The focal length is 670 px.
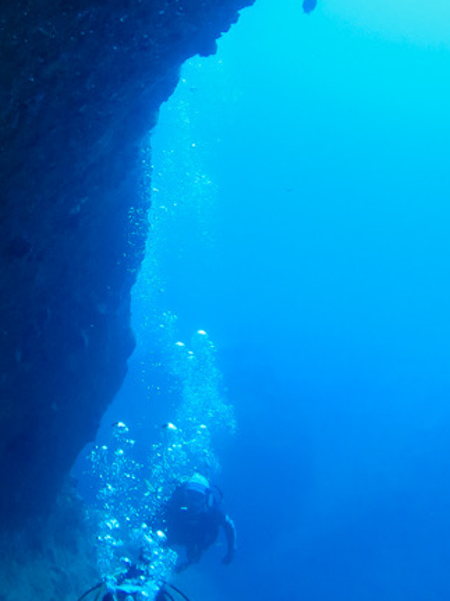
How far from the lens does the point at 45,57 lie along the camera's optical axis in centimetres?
351

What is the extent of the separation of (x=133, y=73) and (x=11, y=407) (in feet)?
11.3

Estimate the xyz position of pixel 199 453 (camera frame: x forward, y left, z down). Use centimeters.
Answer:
(2870, 119, 628)

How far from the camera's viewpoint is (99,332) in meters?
7.88

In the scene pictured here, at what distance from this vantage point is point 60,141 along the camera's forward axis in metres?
4.51

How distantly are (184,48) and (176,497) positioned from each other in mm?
8674

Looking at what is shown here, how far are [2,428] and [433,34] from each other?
70.1 metres

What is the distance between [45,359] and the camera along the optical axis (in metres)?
6.60

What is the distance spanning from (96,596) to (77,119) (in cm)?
574

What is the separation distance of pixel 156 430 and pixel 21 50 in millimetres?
27909

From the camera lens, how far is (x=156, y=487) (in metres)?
23.0

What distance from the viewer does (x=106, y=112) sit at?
15.9 ft

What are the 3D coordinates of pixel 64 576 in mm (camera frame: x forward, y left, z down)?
(7841, 1874, 3142)

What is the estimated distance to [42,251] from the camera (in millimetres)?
5480

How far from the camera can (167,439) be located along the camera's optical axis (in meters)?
29.2

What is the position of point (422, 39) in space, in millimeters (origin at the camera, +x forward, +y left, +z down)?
(67731, -19315, -26035)

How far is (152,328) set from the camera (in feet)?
132
